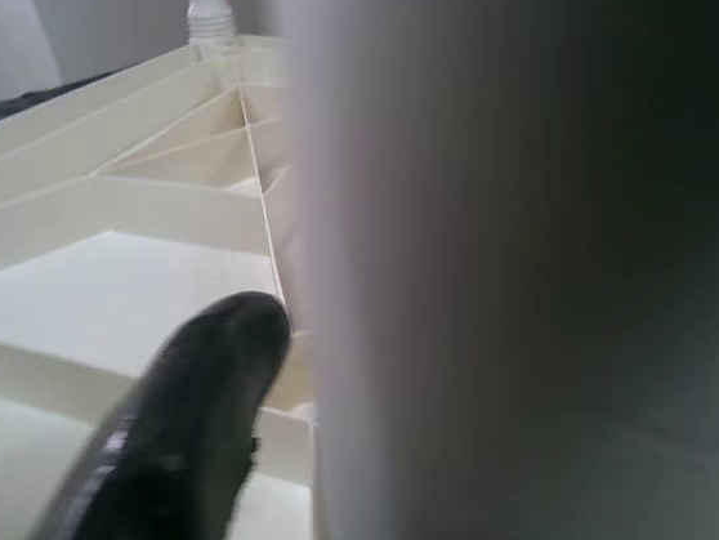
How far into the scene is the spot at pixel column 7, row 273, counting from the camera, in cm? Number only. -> 23.8
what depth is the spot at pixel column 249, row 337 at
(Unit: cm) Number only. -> 8.3
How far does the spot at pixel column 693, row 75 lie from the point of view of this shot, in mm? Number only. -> 99
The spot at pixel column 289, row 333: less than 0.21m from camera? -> Yes
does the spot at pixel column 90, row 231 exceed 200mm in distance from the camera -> Yes
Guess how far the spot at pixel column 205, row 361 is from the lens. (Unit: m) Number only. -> 0.073
